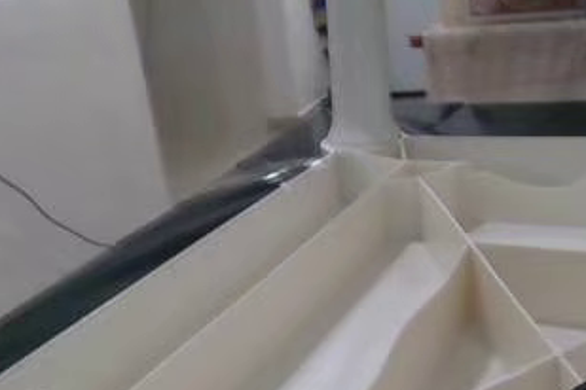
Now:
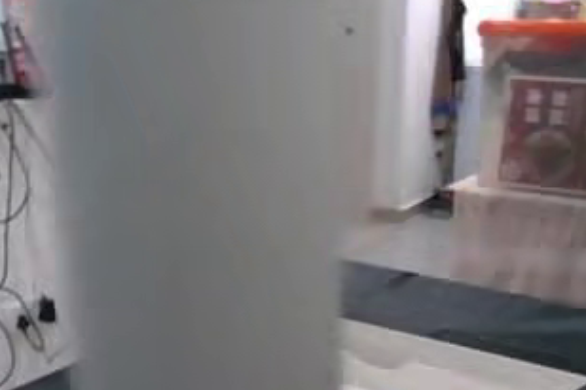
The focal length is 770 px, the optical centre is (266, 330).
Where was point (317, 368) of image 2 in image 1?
moved
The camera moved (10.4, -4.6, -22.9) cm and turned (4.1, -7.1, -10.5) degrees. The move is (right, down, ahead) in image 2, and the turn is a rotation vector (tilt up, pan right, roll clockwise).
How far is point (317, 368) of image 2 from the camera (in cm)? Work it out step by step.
Match in image 1: it moved, so can't triangulate
Depth by eye: about 9.3 cm
